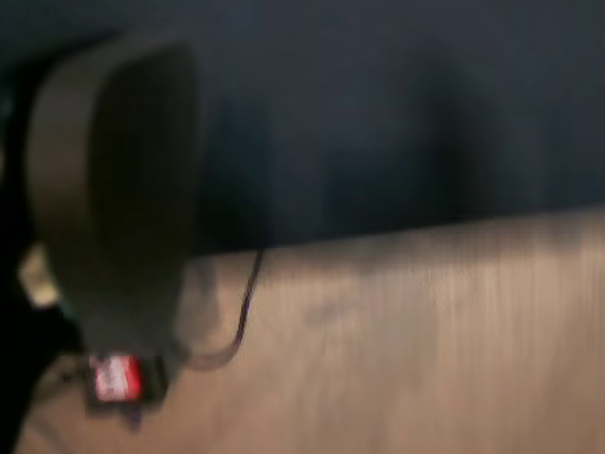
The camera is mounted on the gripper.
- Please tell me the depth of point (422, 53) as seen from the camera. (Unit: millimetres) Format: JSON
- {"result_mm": 184}
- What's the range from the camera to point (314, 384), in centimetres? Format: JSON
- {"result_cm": 22.4}
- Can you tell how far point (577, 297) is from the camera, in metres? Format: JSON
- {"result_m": 0.212}
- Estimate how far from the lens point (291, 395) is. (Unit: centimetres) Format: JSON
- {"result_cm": 22.5}
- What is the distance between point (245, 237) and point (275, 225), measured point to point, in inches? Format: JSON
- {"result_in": 0.3}
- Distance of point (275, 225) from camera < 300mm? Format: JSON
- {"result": true}
